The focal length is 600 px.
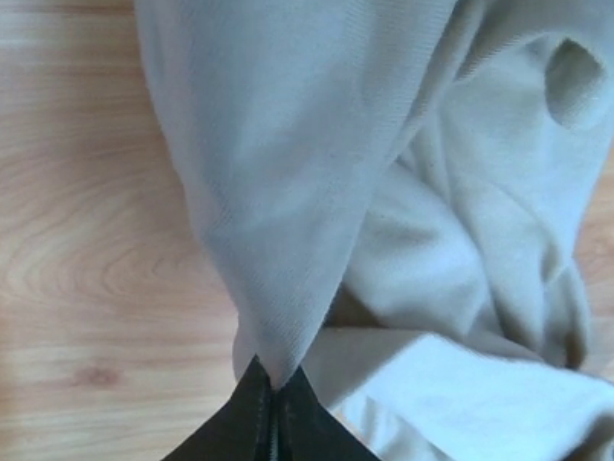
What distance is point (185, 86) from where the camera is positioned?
0.125 meters

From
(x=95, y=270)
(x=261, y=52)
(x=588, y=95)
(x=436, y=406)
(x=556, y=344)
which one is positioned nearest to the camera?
(x=261, y=52)

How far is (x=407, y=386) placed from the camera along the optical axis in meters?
0.201

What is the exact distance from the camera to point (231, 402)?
0.106 meters

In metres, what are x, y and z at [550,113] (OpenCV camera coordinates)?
(0.067, -0.032, 0.171)

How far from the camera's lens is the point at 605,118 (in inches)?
7.23

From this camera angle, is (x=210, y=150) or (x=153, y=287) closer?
(x=210, y=150)

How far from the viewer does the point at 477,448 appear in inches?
9.61

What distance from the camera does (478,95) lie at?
0.550 feet

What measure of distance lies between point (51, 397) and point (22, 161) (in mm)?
99

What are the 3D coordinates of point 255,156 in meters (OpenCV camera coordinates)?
(-0.011, -0.016, 0.131)

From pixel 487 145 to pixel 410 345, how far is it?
0.206 feet

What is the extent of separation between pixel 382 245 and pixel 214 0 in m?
0.084

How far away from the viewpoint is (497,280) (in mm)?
206

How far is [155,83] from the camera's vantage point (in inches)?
5.33

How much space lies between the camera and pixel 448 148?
0.177m

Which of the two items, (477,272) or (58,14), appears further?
(477,272)

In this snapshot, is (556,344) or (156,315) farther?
(556,344)

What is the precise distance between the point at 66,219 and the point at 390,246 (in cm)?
9.2

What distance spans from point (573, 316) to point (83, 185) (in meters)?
0.195

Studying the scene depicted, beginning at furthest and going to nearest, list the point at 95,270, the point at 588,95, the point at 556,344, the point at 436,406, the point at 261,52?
the point at 556,344 > the point at 436,406 > the point at 95,270 > the point at 588,95 > the point at 261,52

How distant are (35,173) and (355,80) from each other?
0.279ft

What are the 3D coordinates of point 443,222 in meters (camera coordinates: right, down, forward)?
(0.040, -0.002, 0.178)
